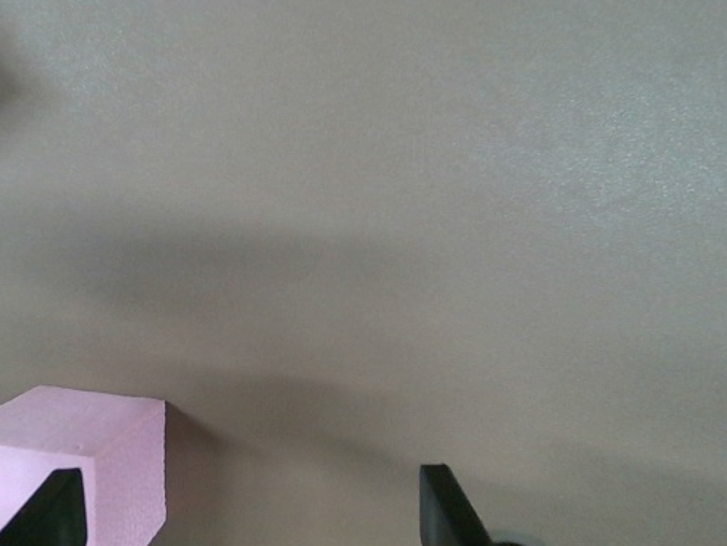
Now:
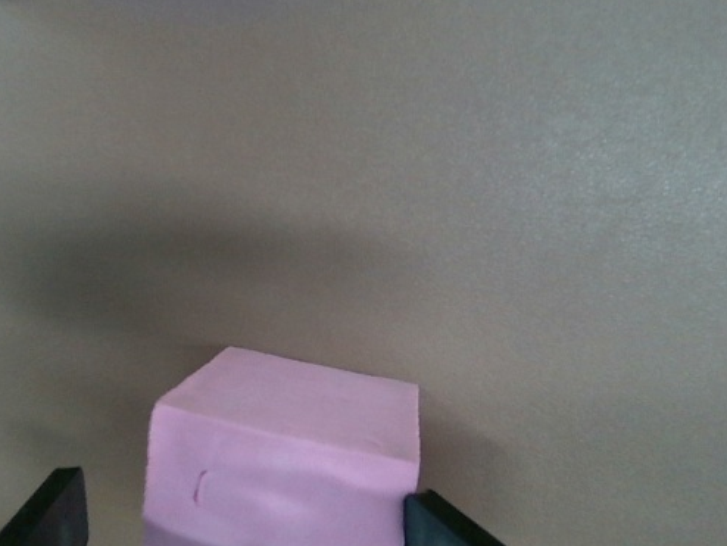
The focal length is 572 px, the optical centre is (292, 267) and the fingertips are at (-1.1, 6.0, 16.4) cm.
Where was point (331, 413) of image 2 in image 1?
[69, 429]
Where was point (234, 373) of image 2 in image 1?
[23, 406]
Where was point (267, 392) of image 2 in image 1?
[35, 419]
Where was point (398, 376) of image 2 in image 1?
[153, 395]
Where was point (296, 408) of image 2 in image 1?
[46, 428]
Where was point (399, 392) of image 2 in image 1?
[143, 407]
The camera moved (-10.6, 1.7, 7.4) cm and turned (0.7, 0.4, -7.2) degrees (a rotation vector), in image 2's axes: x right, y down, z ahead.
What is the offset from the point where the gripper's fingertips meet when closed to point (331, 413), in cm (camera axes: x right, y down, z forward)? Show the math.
Match in image 1: (69, 429)
Lens distortion: small
Corrected for the turn = (69, 429) rotated by (-0.7, -0.4, 7.2) degrees = (45, 407)
Shift in x = 45 - 331 = -286 px
Pixels from centre = 45 - 292 = -247 px
Depth = (focal length * move right - pixels from centre * move ahead) / shift = (572 * (-10.6) - (-247) * 7.4) / (-286) = (-6063.2 - (-1827.8)) / (-286) = -4235.4 / (-286) = 14.8 cm
Right of the camera = (x - centre x) * depth / focal length = (331 - 292) * 14.8 / 572 = 1.0 cm
Down from the camera = (y - centre y) * depth / focal length = (413 - 267) * 14.8 / 572 = 3.8 cm
Offset = (right, down, depth) - fingertips = (1.0, 3.8, 14.8) - (-1.1, 6.0, 16.4) = (2.1, -2.2, -1.6) cm
Would the fingertips close on that exact spot? no
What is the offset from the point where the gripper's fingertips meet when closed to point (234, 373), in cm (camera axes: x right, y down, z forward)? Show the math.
Match in image 1: (23, 406)
Lens distortion: small
Corrected for the turn = (23, 406) rotated by (-0.7, -0.4, 7.2) degrees = (2, 379)
Shift in x = 2 - 234 = -232 px
Pixels from centre = 2 - 292 = -290 px
Depth = (focal length * move right - pixels from centre * move ahead) / shift = (572 * (-10.6) - (-290) * 7.4) / (-232) = (-6063.2 - (-2146)) / (-232) = -3917.2 / (-232) = 16.9 cm
Right of the camera = (x - centre x) * depth / focal length = (234 - 292) * 16.9 / 572 = -1.7 cm
Down from the camera = (y - centre y) * depth / focal length = (373 - 267) * 16.9 / 572 = 3.1 cm
Offset = (right, down, depth) - fingertips = (-1.7, 3.1, 16.9) - (-1.1, 6.0, 16.4) = (-0.6, -2.9, 0.5) cm
Would the fingertips close on that exact spot? no
